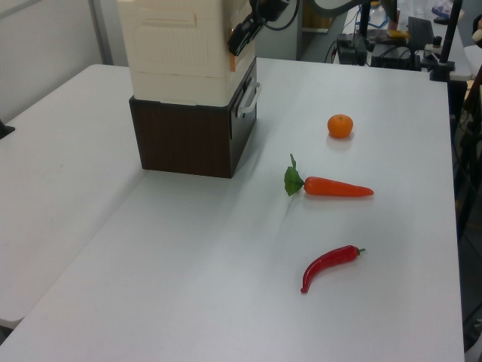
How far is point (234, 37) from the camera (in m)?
1.017
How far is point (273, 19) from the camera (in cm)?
98.7
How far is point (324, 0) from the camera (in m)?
0.825
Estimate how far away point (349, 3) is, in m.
0.826
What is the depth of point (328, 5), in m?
0.830
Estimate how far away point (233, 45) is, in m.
1.055
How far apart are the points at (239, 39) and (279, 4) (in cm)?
11.3
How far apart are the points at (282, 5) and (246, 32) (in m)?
0.092
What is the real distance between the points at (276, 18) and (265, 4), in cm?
4.6
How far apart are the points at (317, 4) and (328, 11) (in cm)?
2.4
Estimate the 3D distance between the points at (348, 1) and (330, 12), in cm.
3.6
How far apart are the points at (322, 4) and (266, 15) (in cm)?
17.4
